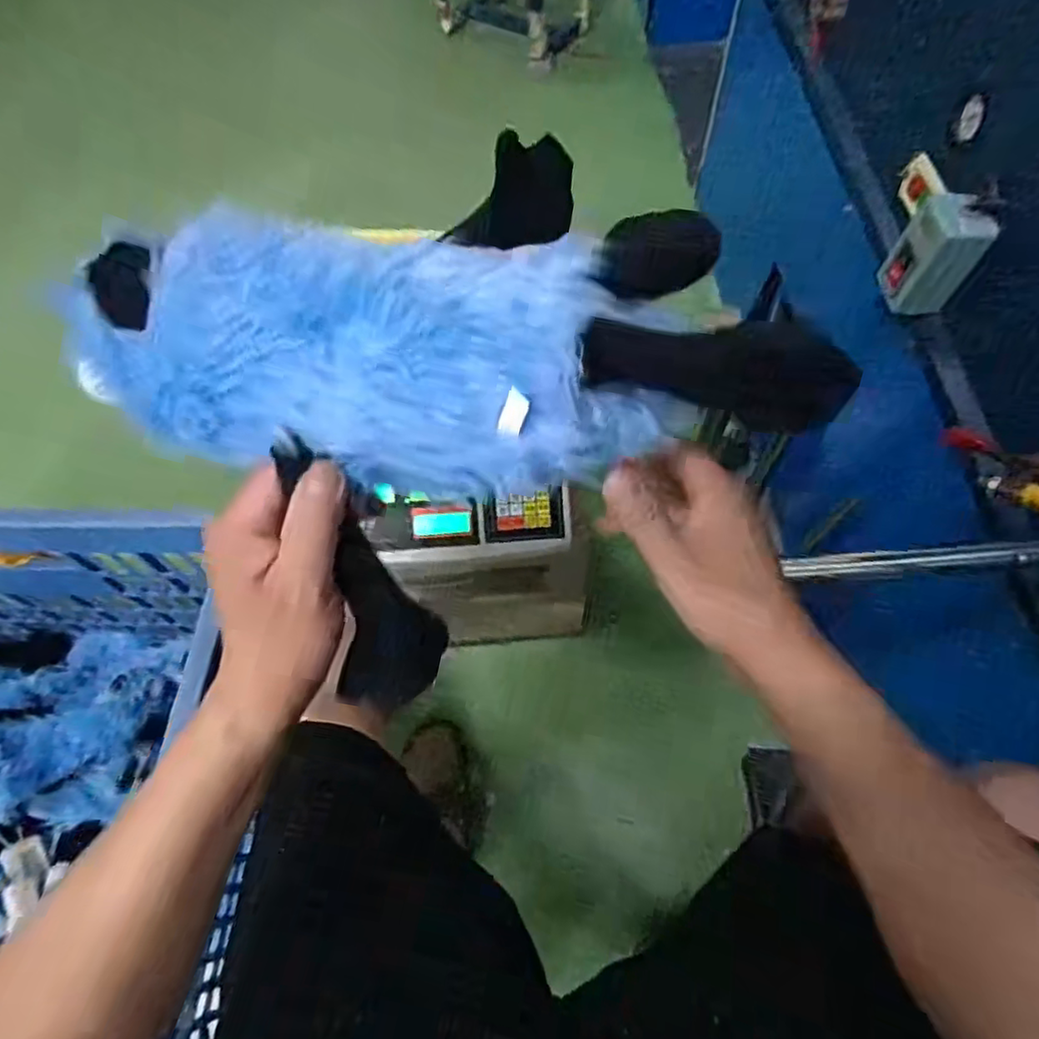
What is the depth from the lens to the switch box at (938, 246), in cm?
61.4
